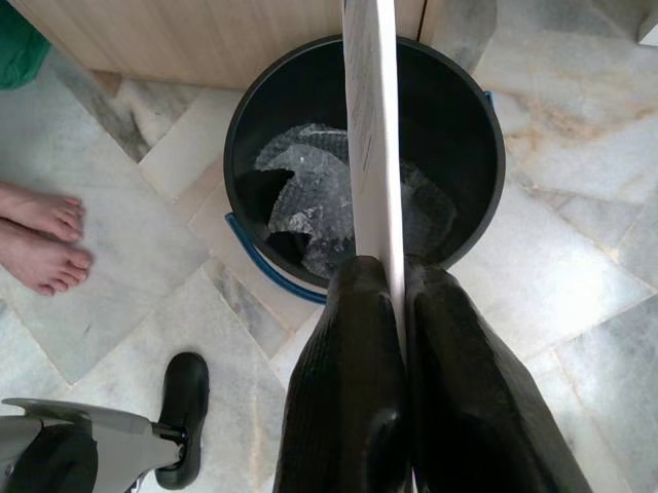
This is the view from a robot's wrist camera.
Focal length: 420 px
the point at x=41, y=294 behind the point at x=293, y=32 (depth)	20.5 cm.
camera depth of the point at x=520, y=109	71.9 cm.
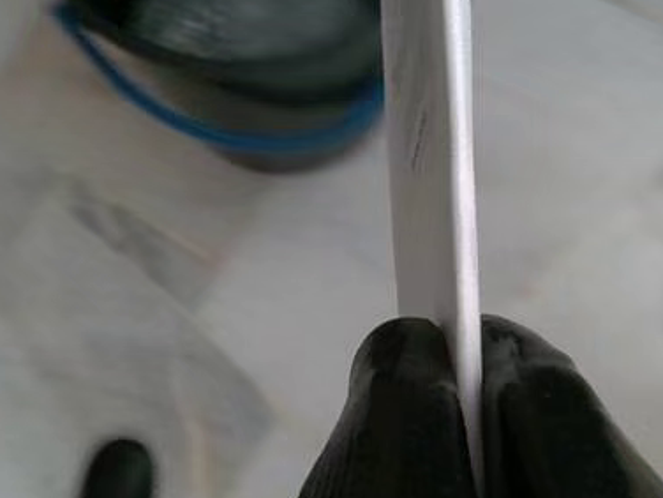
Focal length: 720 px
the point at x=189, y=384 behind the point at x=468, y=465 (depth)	61.8 cm.
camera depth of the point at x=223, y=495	65.7 cm.
